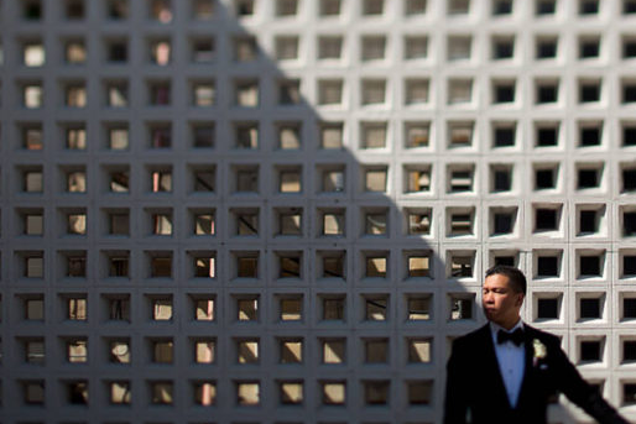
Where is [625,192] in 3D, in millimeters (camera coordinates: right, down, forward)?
(1839, -125, 4543)

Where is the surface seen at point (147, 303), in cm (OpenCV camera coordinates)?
(-102, 56, 495)

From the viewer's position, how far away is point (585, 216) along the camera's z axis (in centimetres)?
461

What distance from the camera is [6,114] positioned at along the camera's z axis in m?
5.15

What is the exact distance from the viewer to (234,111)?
4.94 meters

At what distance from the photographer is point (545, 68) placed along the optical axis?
4.66 meters

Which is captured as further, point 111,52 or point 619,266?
point 111,52

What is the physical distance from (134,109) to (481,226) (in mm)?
2219

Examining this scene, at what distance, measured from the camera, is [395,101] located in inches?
188

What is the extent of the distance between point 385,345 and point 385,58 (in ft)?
5.71

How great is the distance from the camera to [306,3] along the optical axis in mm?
4925

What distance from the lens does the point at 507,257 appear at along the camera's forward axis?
461 centimetres

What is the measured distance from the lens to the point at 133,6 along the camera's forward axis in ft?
16.8

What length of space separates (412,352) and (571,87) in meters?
1.86

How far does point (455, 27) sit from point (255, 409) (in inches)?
103

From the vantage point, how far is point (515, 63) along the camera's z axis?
4.68 m

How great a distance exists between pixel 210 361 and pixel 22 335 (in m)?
1.14

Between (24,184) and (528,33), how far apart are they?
10.5ft

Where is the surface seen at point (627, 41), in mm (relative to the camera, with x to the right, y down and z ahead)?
(1887, -1046, 4680)
